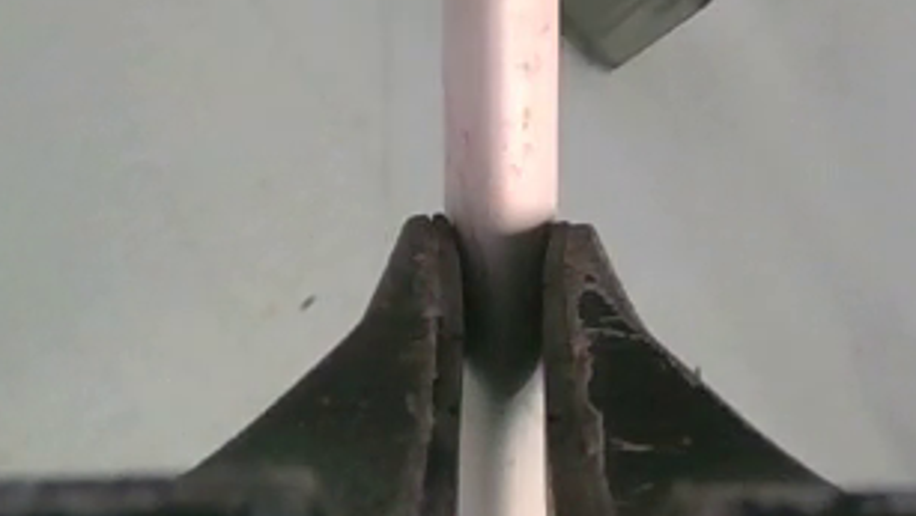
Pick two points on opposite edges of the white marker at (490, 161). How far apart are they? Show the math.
True span: about 1.2 cm
Edges: (446, 161), (556, 161)
Span in pixels = 556 - 446 = 110 px
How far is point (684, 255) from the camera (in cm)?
43.2
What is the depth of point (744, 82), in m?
0.493
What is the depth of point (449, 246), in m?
0.134
